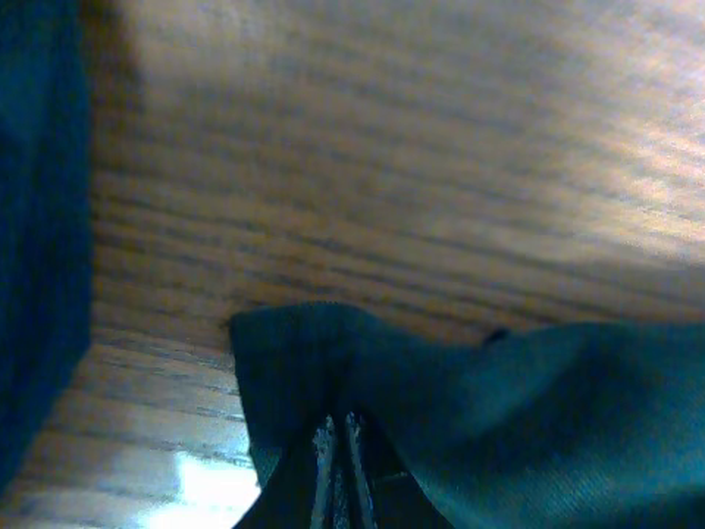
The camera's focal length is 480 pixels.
[request] Camera distance of pixel (91, 219)? I need it in metres.
[reply] 0.095 metres
[request] What's the distance between pixel (347, 190) and pixel (80, 30)? I need it in metres.
[reply] 0.060 metres
[request] Pixel (322, 341) is how far from the camera? I need it in metres.
[reply] 0.102 metres
[request] Estimate the distance from the camera to pixel (27, 393). I need it in metres.
[reply] 0.090 metres
[request] What's the depth of pixel (225, 347) in this frame? I need it in metres.
[reply] 0.103 metres
[request] Find out if pixel (80, 30) is farther than 0.21 metres from the camera
[reply] No
[request] Between pixel (27, 393) and pixel (225, 347), what's the distance? I need it in metres.
[reply] 0.038 metres
[request] From where this photo was taken, how far away is pixel (162, 34)? I need it in metres.
[reply] 0.091 metres
